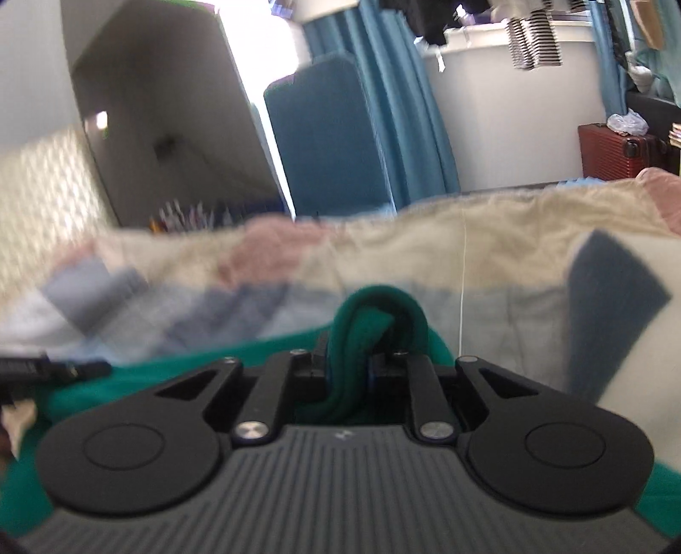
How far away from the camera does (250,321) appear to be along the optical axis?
310 mm

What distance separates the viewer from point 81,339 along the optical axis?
368 mm

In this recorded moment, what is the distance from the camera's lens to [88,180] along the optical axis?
0.79m

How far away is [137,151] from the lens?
1.02 m

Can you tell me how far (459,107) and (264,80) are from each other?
4.004ft

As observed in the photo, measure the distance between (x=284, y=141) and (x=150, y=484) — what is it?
118.2 cm

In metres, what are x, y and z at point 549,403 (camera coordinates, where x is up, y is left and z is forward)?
(-0.032, -0.049, 0.058)

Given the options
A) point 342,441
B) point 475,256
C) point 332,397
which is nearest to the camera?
point 342,441

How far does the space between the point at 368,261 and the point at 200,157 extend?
1174 mm

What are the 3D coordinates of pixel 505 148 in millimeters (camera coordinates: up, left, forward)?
(768, -1017, 1717)

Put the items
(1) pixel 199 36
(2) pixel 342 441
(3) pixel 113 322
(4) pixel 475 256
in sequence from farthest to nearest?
(1) pixel 199 36 > (3) pixel 113 322 > (4) pixel 475 256 > (2) pixel 342 441

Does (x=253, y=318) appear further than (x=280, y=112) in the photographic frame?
No

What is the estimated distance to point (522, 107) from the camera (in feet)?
5.05

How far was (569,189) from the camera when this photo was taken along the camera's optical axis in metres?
0.29

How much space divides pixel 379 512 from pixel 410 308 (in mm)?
71

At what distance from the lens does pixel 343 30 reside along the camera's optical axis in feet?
5.13

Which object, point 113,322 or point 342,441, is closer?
point 342,441

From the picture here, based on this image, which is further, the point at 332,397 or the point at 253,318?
the point at 253,318

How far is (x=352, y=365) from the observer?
0.10 meters

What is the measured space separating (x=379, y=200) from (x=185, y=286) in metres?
0.73

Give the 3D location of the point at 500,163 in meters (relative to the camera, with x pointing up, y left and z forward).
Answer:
(0.684, -0.999, 1.775)

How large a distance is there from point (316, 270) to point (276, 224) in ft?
0.63

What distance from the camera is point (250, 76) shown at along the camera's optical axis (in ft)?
3.33
